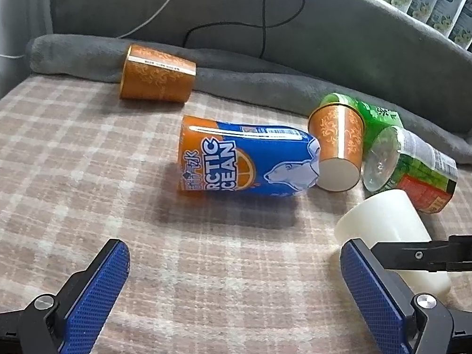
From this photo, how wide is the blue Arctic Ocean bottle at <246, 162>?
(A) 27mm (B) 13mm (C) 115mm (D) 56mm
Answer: D
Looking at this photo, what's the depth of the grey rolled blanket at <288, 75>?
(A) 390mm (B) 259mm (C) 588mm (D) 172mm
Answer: A
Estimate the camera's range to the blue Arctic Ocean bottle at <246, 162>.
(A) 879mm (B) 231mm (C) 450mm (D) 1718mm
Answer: B
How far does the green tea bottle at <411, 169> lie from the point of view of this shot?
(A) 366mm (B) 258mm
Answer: B
